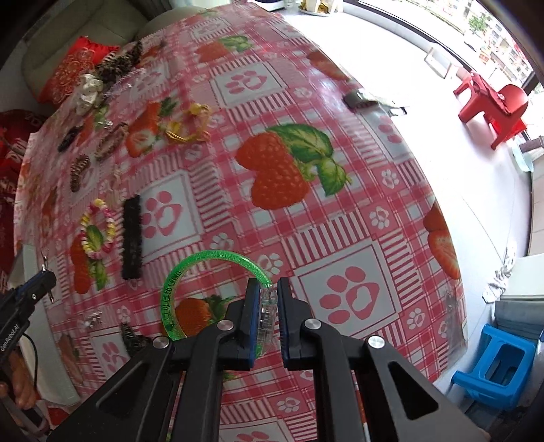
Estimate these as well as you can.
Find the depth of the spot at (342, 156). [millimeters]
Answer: 167
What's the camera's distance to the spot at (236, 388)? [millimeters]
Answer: 139
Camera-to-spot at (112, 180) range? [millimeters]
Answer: 192
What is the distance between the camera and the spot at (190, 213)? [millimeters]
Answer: 171
